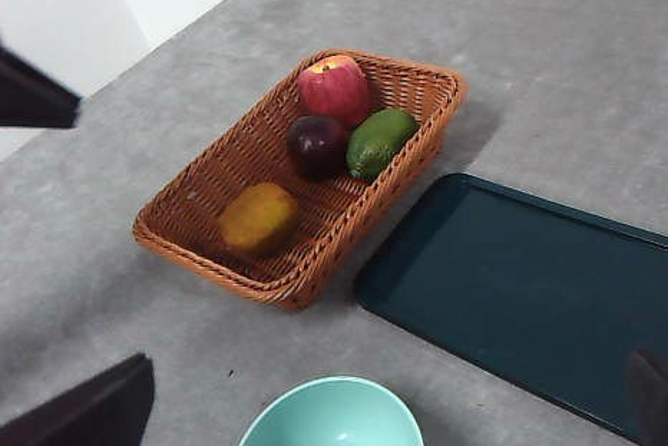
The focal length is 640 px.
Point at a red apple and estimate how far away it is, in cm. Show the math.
Location: (331, 86)
Opposite edges: (305, 109), (364, 80)
Size in the image = √((364 - 305)² + (109 - 80)²) = 66 px
True size ≈ 6.4 cm
Distance from the camera = focal length × true size / size in the image = 640 × 6.4 / 66 = 62.1 cm
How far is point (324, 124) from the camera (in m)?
0.586
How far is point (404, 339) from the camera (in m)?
0.496
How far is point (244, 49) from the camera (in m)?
0.849
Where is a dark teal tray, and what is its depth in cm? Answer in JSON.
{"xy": [539, 290], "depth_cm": 49.5}
